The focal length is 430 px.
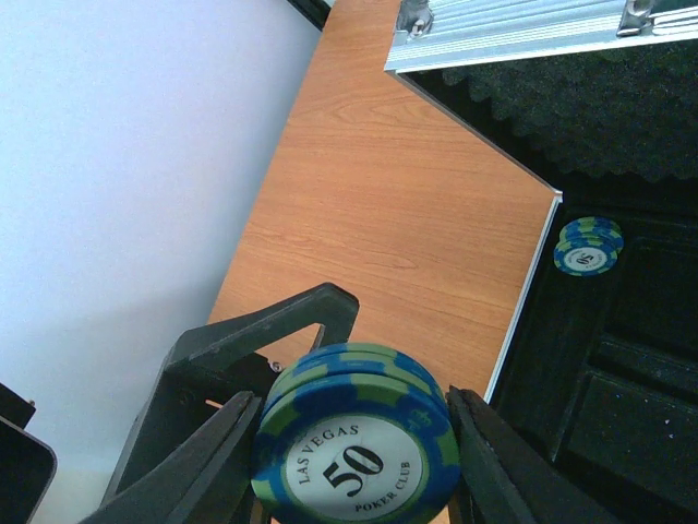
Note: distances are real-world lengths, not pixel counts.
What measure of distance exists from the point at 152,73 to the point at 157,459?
0.567 m

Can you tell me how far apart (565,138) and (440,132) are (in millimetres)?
226

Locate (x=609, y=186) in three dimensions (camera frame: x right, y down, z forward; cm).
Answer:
(17.7, -5.1, 28.9)

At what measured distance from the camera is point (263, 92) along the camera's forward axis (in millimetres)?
687

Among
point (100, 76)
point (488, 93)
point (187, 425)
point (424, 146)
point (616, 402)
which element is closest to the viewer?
point (187, 425)

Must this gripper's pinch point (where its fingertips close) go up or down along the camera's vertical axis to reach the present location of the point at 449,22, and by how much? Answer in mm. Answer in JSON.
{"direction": "up", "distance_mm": 121}

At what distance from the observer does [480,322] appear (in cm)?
36.6

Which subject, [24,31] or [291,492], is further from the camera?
[24,31]

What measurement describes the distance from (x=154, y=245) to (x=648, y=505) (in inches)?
24.24

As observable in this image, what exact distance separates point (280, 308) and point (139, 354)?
580 millimetres

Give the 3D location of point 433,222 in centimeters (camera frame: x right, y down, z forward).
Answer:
(8.4, -3.9, 42.7)

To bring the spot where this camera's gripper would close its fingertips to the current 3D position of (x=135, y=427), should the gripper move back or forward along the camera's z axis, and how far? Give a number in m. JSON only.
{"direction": "forward", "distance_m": 0.063}

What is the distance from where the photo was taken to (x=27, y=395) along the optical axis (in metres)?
0.549

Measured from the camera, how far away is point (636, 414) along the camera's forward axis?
273 millimetres

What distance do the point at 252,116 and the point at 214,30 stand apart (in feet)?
0.427

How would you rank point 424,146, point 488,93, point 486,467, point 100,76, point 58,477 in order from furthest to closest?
point 58,477, point 100,76, point 424,146, point 488,93, point 486,467

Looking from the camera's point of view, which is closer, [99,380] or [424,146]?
[424,146]

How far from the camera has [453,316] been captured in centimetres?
38.5

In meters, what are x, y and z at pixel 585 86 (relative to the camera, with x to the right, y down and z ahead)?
(0.099, -0.074, 0.179)

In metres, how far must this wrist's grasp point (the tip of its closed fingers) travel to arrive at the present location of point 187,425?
0.098

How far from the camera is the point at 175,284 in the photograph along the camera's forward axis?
0.654 m

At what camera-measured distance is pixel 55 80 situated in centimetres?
50.1

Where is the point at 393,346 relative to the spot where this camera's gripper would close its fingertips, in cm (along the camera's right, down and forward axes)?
(4.1, 4.9, 32.1)

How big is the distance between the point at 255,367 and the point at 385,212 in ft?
1.034

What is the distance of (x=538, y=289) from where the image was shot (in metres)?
0.318

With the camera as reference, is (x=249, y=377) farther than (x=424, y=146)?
No

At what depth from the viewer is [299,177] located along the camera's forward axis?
0.594 meters
